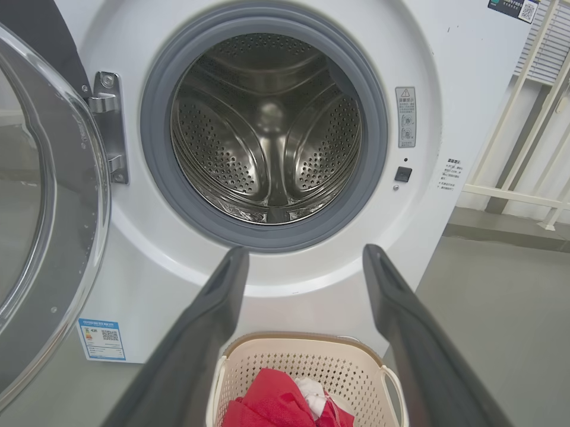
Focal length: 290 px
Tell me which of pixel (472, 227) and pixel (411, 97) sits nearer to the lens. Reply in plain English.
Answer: Pixel (411, 97) is nearer.
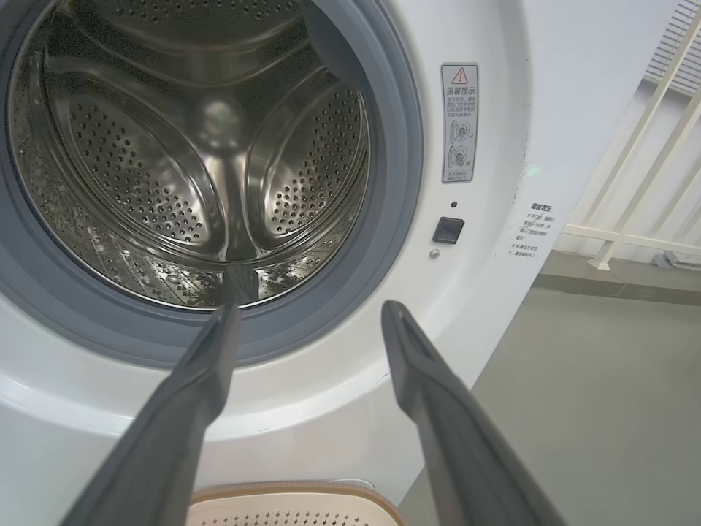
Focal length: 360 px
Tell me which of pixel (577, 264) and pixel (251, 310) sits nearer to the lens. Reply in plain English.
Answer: Pixel (251, 310) is nearer.
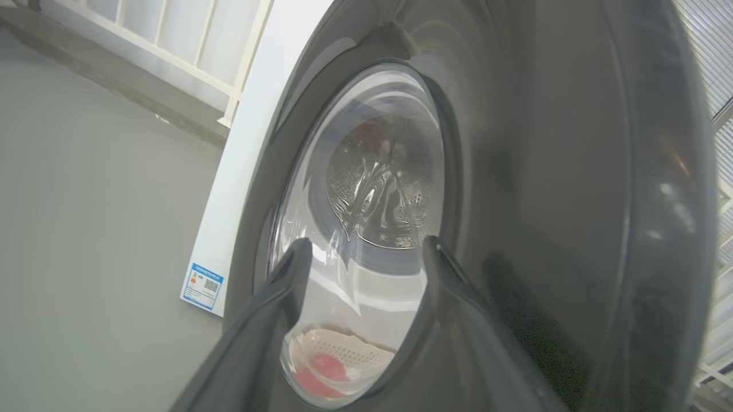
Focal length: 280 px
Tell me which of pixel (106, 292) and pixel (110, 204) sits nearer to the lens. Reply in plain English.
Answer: Pixel (106, 292) is nearer.
